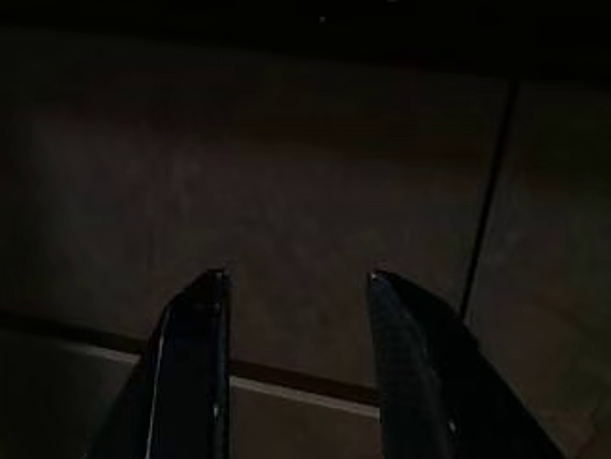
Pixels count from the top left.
Not the pixel distance, the real one: how far is the spot at pixel (12, 450) from the spot at pixel (470, 202)? [centimetres] Roughly is fine.
35 centimetres

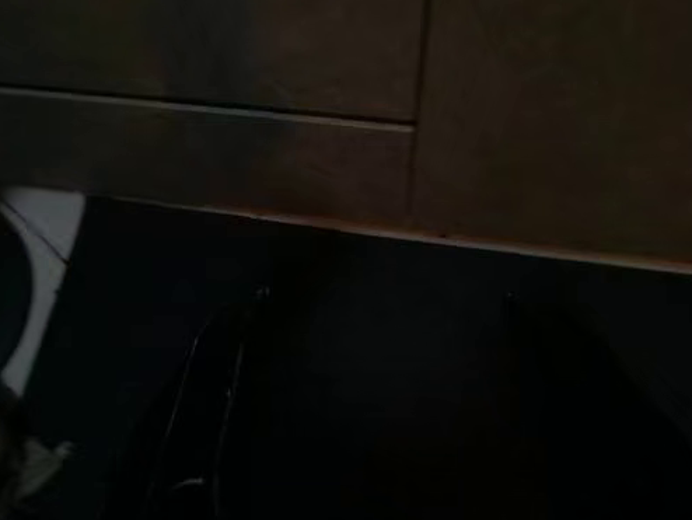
Not the pixel distance, the real one: how far is the spot at pixel (426, 181) from the spot at pixel (87, 195)? [centimetres] Roughly is fine.
52 centimetres

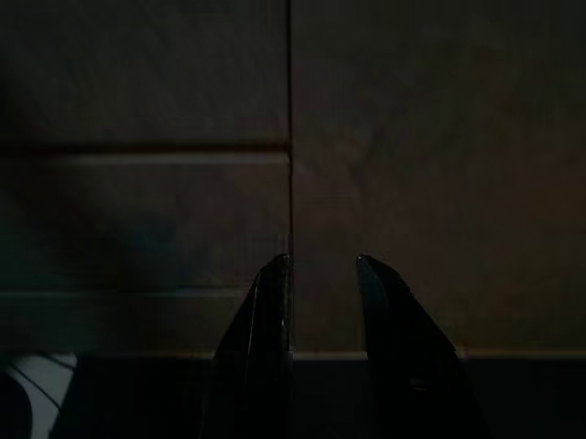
Not the pixel distance, the real one: how far is the spot at pixel (387, 213) from the spot at pixel (373, 101)? [centimetres] Roughly is fine.
14 centimetres

